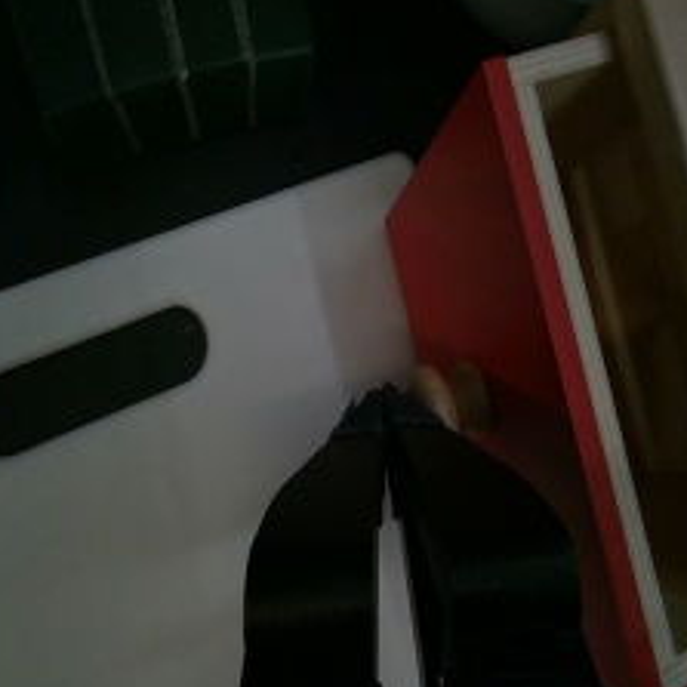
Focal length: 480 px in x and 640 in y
Where along the depth axis is the point at (x=44, y=442), counting from the camera?
(A) 0.170m (B) 0.091m
A
The point at (x=460, y=448) — depth?
(A) 0.100m (B) 0.158m
A
Depth to the point at (x=149, y=361), please.
(A) 0.102m (B) 0.179m
B
Checking: how far is the point at (x=402, y=648) from my camera right now?
(A) 0.545m (B) 0.322m (C) 0.190m
C
Give me the direct distance from the point at (x=112, y=420) to the point at (x=365, y=454).
(A) 0.116m (B) 0.404m (C) 0.176m (D) 0.266m
A
